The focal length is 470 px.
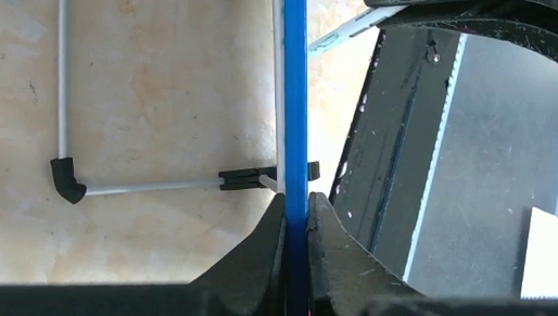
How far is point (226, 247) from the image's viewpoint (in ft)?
1.07

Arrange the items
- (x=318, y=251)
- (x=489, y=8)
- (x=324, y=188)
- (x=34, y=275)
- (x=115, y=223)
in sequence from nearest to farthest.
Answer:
(x=318, y=251), (x=489, y=8), (x=34, y=275), (x=115, y=223), (x=324, y=188)

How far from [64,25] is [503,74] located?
0.52m

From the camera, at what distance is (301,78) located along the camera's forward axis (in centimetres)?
11.7

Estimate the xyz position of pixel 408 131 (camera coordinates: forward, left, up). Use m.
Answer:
(0.454, -0.127, 0.026)

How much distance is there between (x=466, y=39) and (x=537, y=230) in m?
0.31

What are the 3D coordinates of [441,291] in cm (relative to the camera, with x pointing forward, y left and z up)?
(49.5, -17.3, -14.2)

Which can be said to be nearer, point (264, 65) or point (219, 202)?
point (219, 202)

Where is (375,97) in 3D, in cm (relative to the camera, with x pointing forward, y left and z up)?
(42.5, -8.8, 5.6)

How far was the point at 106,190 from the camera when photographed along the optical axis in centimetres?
27.1

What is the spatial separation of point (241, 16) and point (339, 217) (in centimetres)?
18.1

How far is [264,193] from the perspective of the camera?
346 millimetres

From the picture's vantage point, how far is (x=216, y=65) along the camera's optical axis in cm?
31.8

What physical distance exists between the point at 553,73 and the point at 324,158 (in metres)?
0.51

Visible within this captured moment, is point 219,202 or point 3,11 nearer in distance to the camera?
point 3,11

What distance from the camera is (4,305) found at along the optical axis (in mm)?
34

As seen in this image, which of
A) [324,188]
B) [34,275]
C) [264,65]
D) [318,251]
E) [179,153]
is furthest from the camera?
[324,188]

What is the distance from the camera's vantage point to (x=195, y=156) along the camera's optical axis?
12.20 inches

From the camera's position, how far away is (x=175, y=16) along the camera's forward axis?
298mm

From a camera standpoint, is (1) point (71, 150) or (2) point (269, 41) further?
(2) point (269, 41)

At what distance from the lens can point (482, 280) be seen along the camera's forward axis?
55.3cm

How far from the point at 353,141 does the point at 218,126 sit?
13.7 centimetres

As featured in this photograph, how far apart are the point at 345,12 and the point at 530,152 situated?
0.40m
